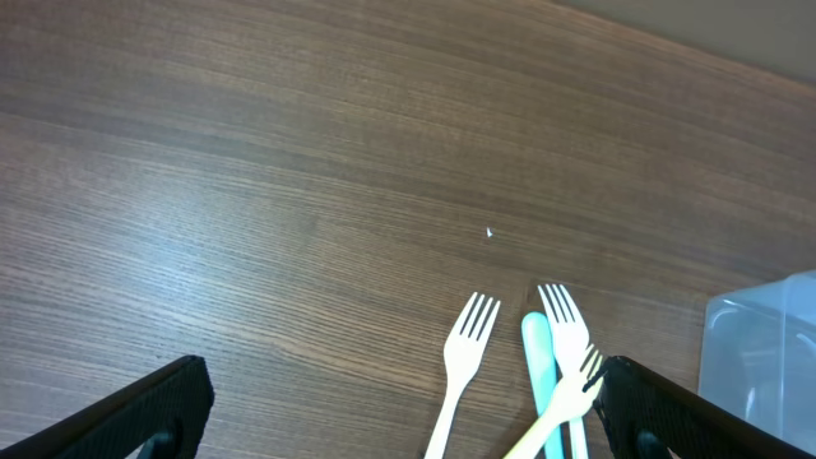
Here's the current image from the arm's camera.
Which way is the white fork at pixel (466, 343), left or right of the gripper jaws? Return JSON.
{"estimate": "right"}
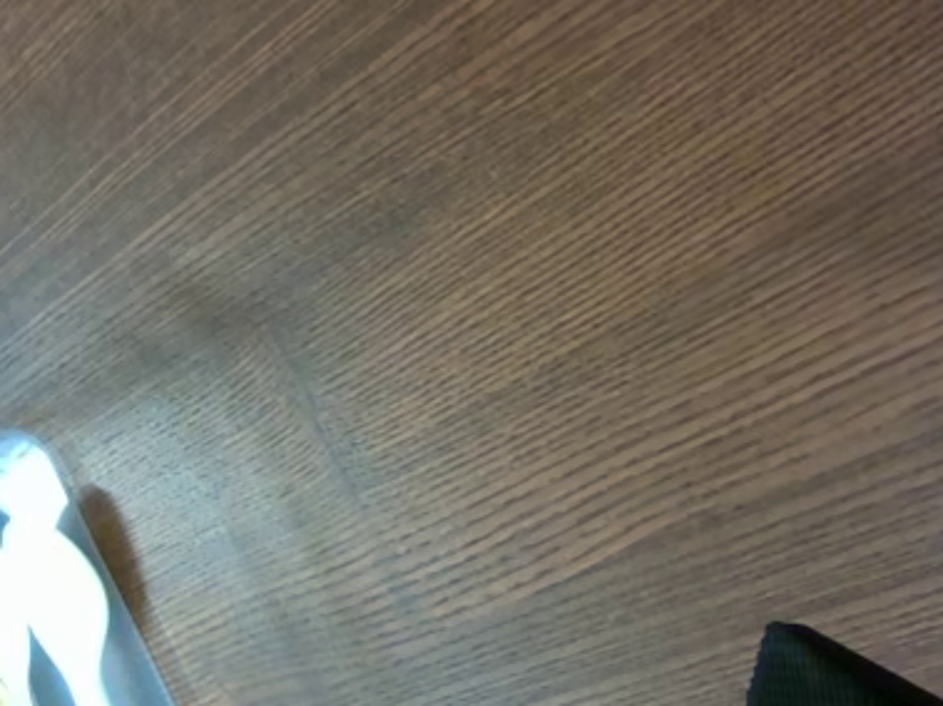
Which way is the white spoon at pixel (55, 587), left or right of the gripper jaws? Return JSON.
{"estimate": "left"}
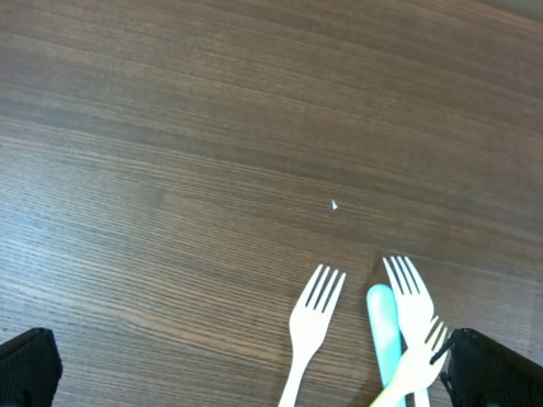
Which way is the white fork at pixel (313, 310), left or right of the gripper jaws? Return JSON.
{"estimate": "right"}
